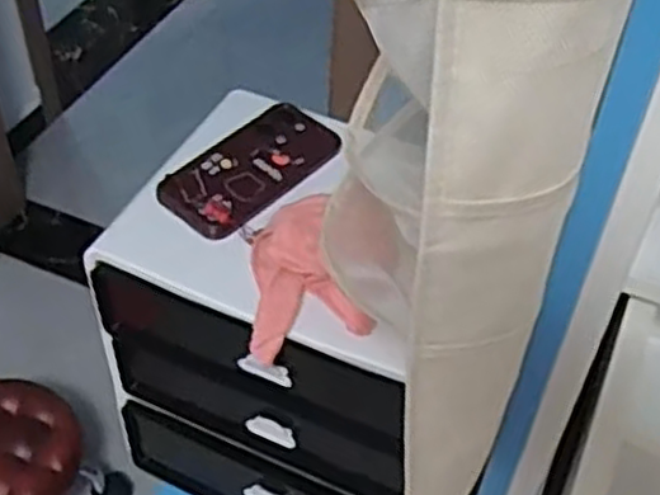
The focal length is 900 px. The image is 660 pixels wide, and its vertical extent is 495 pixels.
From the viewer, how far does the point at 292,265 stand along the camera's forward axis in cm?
67.5

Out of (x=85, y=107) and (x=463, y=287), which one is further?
(x=85, y=107)

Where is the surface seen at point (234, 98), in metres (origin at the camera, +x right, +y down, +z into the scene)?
(-0.089, -0.139, 0.838)

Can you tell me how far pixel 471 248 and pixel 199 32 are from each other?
245.6 cm

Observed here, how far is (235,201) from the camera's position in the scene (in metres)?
0.738

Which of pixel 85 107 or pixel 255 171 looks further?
pixel 85 107

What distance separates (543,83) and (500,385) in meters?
0.211

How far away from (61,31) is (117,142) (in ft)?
1.144

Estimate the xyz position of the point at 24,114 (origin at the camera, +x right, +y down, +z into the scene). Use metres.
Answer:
(-0.693, -0.301, 2.017)

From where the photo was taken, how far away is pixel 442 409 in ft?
1.579

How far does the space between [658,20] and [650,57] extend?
0.055 ft

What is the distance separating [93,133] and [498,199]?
79.56 inches

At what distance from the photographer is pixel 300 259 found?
675 millimetres

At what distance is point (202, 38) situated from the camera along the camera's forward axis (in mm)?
2731

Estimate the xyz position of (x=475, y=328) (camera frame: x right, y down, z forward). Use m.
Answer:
(0.072, 0.040, 0.454)

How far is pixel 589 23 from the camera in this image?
12.99 inches

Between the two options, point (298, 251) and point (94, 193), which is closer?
point (298, 251)

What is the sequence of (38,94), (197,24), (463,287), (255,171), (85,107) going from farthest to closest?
(197,24), (85,107), (38,94), (255,171), (463,287)

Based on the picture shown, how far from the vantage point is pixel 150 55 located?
2550 mm

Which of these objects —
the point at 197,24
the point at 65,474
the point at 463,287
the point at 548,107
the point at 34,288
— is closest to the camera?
the point at 548,107

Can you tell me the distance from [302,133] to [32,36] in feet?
4.497

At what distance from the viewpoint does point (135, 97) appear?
2461mm

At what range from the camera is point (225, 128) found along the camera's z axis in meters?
0.798
